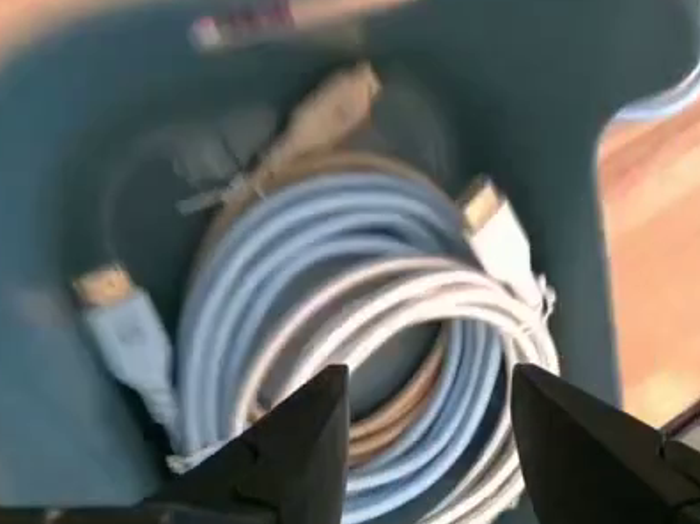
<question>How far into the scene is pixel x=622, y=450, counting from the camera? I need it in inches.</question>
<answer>Maybe 2.7 in.</answer>
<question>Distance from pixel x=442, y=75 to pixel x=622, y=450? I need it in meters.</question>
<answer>That's roughly 0.188 m.</answer>
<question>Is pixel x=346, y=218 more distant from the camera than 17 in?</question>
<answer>No.</answer>
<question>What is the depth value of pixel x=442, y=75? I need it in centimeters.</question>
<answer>22.9 cm, roughly.</answer>
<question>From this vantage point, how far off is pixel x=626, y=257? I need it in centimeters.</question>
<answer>Estimated at 31.1 cm.</answer>
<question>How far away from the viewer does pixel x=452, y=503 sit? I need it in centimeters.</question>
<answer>Estimated at 23.6 cm.</answer>
